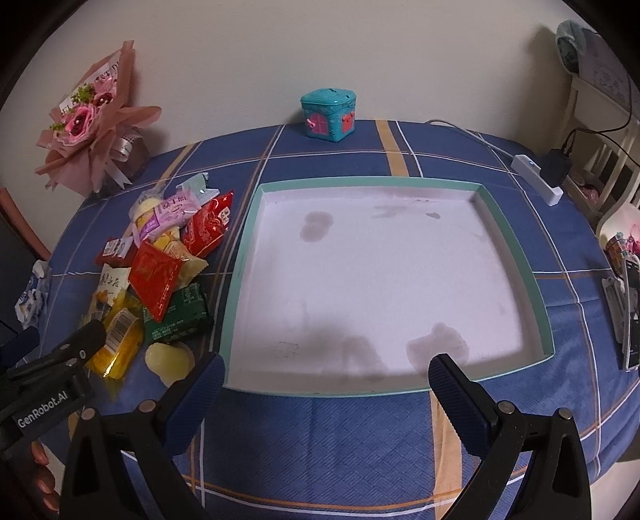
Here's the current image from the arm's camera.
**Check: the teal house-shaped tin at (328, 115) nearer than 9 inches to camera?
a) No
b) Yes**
a

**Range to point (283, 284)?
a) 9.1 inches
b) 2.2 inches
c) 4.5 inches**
a

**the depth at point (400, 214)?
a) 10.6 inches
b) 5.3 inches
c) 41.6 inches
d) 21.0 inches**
a

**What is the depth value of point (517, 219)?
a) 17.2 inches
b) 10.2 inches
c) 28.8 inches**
b

